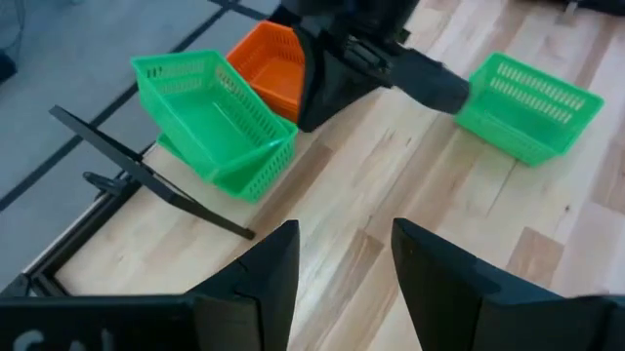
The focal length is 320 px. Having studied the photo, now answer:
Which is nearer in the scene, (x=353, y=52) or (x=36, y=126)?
(x=353, y=52)

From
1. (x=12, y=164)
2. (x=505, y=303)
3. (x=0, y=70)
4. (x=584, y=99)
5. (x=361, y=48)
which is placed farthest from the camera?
(x=0, y=70)

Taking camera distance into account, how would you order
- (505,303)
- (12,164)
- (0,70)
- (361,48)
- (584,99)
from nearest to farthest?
(505,303) → (361,48) → (584,99) → (12,164) → (0,70)

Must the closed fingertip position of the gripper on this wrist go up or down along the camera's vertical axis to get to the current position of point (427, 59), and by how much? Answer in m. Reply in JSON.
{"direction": "up", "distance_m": 0.090}

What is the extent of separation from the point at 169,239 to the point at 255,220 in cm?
12.6

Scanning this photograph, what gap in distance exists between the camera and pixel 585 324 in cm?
3.8

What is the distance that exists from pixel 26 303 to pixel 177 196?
251 millimetres

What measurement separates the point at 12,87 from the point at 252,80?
2.589 meters

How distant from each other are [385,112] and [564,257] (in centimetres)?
30.3

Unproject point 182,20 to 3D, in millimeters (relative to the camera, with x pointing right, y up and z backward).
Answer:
(-951, 1129, -2233)

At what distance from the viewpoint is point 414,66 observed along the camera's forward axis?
0.187 m

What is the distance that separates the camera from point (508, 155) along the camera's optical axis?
0.441 meters

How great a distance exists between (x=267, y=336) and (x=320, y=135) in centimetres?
44.7

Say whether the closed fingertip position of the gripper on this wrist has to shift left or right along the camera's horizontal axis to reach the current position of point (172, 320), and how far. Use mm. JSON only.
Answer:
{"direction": "left", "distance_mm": 26}

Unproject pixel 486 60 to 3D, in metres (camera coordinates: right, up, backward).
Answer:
(0.244, 0.169, -0.447)

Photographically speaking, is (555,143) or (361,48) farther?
(555,143)

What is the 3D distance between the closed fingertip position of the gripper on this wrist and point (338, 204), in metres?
0.332

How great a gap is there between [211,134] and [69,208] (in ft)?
5.391

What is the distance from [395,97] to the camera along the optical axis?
515 millimetres

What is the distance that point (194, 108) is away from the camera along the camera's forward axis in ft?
1.379

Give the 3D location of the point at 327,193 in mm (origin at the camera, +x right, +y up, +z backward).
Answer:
(17, -20, -450)

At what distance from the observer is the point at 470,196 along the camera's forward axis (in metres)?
0.421

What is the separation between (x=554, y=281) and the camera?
1.180 feet

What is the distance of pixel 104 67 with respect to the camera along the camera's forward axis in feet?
6.886

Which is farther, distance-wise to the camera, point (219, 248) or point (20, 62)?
point (20, 62)

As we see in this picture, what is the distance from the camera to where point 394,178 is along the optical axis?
44.8cm

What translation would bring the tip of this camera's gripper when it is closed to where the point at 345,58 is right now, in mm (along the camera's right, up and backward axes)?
(11, 107, -121)
